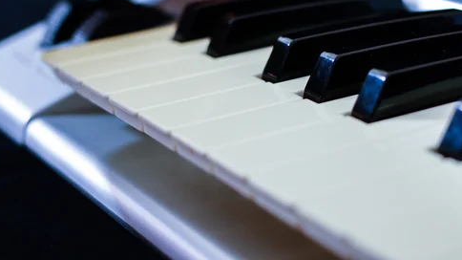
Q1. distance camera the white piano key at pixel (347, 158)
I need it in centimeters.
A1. 26.9

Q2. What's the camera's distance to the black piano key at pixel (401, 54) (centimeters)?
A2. 32.2

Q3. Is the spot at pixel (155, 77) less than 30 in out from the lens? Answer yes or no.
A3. yes

